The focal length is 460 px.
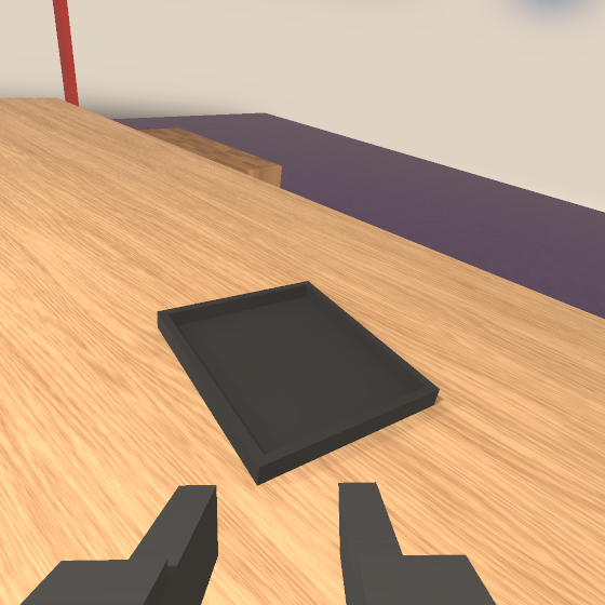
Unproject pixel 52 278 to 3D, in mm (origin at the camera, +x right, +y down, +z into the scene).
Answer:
(-273, -27, 501)

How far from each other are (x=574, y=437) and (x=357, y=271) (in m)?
0.313

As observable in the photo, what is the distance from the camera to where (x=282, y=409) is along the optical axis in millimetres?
369

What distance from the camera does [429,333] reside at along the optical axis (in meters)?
0.502

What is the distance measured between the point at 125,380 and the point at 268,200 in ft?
1.652

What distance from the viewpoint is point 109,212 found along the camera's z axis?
2.218ft

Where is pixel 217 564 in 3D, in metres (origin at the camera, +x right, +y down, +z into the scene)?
(-0.048, 0.149, 0.262)

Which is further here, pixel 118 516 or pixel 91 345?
pixel 91 345

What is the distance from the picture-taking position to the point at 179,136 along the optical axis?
256.0 centimetres

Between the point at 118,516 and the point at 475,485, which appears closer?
the point at 118,516

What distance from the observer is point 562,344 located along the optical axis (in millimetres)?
518

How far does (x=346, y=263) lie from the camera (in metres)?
0.629

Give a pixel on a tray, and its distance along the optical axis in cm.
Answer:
[291, 375], 40.7 cm

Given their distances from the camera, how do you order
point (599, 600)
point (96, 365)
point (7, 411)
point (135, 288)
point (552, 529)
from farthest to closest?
point (135, 288) → point (96, 365) → point (7, 411) → point (552, 529) → point (599, 600)

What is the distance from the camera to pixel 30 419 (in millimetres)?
333

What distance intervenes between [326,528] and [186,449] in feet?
0.367

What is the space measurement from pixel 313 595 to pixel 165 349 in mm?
244

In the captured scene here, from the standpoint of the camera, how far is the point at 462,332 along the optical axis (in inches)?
20.19
